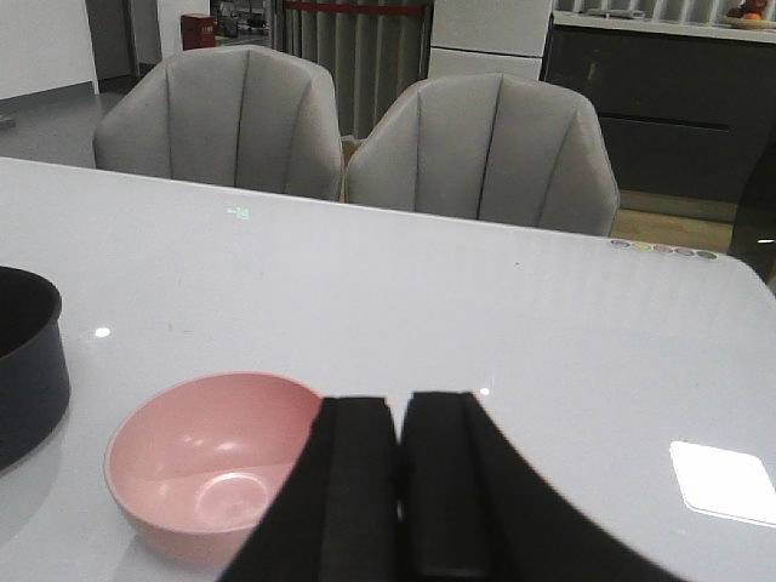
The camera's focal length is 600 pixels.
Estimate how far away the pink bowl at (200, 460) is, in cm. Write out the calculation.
Actual size ~ 12.9 cm
Edge pixels: (147, 541), (253, 372)
Size in pixels = sqrt((253 - 147)**2 + (541 - 372)**2) = 199 px
Depth = focal length * actual size / size in pixels = 600 * 12.9 / 199 = 38.9 cm
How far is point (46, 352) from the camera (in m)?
0.408
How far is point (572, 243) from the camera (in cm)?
82.2
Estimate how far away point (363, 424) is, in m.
0.096
